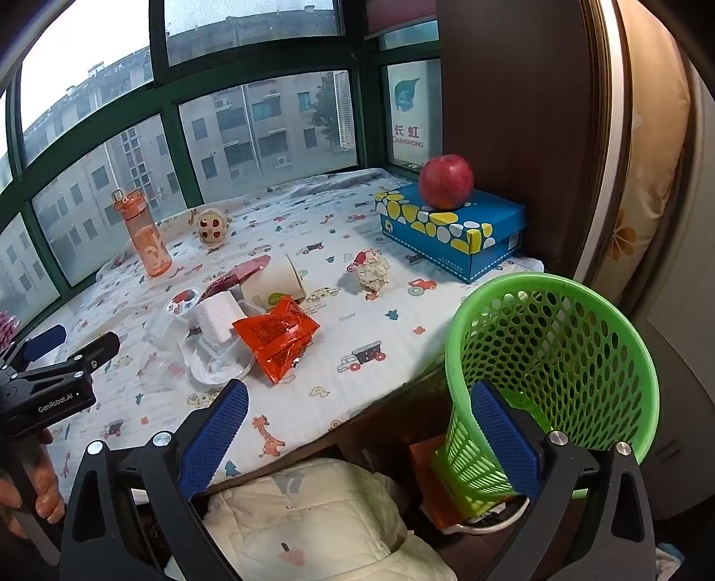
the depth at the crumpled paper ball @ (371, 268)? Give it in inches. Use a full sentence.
From the lens, the crumpled paper ball @ (371, 268) is about 15.1 in away.
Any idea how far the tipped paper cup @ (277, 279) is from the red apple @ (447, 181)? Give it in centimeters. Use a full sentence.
The distance separating the tipped paper cup @ (277, 279) and the red apple @ (447, 181) is roughly 27.6 cm.
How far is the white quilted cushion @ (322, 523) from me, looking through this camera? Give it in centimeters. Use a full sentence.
From where the picture was taken, the white quilted cushion @ (322, 523) is about 23.5 cm away.
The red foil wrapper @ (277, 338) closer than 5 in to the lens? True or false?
false
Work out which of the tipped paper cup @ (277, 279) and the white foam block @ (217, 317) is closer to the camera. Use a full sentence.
Depth-wise, of the tipped paper cup @ (277, 279) and the white foam block @ (217, 317), the nearer is the white foam block.
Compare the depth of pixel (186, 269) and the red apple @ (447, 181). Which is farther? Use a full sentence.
Checking pixel (186, 269) against the red apple @ (447, 181), the farther from the camera turns out to be pixel (186, 269).
